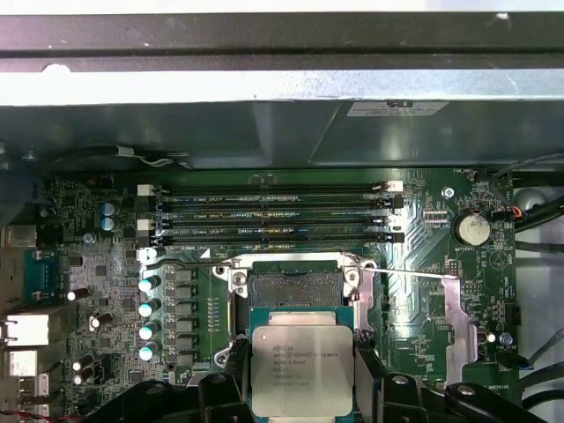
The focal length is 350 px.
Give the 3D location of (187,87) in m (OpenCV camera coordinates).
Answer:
(-0.019, -0.027, 0.072)

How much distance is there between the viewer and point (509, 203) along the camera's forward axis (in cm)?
20.9

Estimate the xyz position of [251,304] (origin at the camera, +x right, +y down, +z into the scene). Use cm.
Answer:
(-1.8, 5.5, 21.8)

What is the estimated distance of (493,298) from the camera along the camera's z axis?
22.4 cm

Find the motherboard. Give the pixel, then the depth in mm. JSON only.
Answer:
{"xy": [414, 264], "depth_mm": 223}

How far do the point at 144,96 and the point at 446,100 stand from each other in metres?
0.064

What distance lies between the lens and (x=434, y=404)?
106mm

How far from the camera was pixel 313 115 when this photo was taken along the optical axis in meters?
0.119

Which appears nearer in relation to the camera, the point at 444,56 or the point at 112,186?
the point at 444,56

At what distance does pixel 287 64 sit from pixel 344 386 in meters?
0.128

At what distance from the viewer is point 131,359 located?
218 mm

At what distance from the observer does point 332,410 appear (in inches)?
5.73

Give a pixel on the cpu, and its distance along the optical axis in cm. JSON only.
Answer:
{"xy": [303, 367], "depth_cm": 14.6}

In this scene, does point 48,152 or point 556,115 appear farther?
point 48,152

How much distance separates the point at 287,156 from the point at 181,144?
5.8 cm

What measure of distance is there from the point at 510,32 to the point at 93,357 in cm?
25.4

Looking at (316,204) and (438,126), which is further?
(316,204)

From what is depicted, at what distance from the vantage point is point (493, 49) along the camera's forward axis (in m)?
0.072

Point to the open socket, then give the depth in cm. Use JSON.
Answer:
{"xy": [293, 284], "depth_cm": 21.8}

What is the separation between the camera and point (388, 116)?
0.122 meters
